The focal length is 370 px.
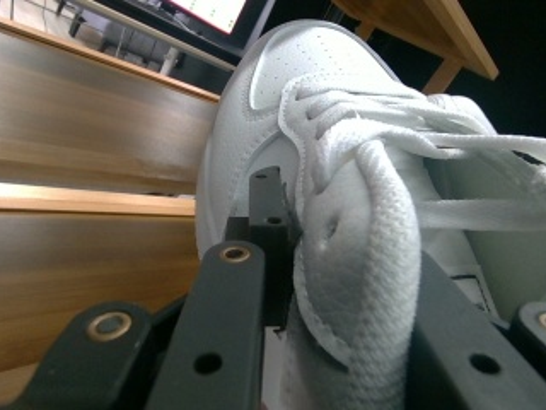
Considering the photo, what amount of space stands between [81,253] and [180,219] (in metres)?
0.173

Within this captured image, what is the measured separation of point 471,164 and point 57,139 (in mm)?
194

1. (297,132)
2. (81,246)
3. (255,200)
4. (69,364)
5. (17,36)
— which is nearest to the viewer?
(69,364)

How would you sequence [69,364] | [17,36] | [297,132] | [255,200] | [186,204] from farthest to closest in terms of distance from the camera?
[186,204] > [17,36] > [297,132] > [255,200] > [69,364]

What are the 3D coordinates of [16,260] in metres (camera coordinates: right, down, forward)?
(-0.239, 0.052, 0.342)

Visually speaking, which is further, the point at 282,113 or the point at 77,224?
the point at 77,224

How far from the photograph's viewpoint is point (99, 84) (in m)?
0.294

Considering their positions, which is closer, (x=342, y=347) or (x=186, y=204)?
(x=342, y=347)

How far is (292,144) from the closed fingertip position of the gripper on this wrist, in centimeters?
3.2

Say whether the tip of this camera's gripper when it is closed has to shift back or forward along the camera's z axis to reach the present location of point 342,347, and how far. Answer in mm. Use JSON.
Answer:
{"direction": "back", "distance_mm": 38}

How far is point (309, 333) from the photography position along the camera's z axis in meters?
0.076

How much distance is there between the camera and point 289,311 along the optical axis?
0.086 meters

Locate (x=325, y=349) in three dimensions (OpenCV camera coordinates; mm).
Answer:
(10, 28, 72)

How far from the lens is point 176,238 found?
503 millimetres

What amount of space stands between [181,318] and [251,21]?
5.400 feet

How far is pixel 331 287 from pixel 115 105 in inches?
10.04

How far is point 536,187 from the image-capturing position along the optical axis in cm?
9.3

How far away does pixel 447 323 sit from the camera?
0.198 ft

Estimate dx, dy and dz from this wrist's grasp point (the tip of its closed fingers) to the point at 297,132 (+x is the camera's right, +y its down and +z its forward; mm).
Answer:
(4, -22, 30)

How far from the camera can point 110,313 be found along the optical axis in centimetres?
6.4

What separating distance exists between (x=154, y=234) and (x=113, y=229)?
0.053 metres

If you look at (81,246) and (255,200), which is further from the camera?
(81,246)

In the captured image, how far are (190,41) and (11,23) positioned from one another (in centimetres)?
104.5

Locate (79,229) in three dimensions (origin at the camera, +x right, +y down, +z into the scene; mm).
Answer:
(-220, 28, 420)

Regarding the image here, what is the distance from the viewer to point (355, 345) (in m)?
0.066

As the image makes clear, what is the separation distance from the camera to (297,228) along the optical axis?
96mm

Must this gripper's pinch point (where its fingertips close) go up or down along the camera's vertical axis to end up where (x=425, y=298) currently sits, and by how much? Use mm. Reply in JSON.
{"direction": "down", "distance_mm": 21}
